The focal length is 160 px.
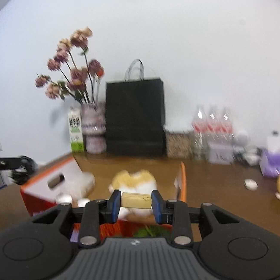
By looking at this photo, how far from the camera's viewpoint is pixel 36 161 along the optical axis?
1.06 metres

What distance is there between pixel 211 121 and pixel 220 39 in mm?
416

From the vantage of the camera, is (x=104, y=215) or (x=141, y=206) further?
(x=141, y=206)

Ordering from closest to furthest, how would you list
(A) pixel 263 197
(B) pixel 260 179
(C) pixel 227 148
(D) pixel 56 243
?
(D) pixel 56 243 → (A) pixel 263 197 → (B) pixel 260 179 → (C) pixel 227 148

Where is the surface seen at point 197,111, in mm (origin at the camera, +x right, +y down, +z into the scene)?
(255, -131, 672)

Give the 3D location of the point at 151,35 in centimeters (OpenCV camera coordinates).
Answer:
(5.6, -51.8, 66.6)

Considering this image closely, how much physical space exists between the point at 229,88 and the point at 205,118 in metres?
0.20

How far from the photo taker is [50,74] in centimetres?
86.2

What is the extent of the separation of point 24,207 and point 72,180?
0.16m

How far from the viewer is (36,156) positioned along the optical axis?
104.3 centimetres

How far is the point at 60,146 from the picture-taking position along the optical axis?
0.95m

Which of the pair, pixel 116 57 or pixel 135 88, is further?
pixel 116 57

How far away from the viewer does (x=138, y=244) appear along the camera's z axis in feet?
0.17

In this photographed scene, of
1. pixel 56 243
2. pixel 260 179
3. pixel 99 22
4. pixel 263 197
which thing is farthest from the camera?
pixel 99 22

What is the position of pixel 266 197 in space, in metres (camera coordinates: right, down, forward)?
(0.348, 0.146, 0.313)

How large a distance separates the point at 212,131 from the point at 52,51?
1056mm

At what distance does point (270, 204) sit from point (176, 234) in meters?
0.41

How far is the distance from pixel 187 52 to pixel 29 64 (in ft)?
3.50

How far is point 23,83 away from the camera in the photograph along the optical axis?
3.102ft

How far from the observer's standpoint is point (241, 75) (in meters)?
0.59

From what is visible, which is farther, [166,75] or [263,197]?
[166,75]

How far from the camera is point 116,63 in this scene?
743 millimetres

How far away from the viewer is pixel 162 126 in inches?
25.19
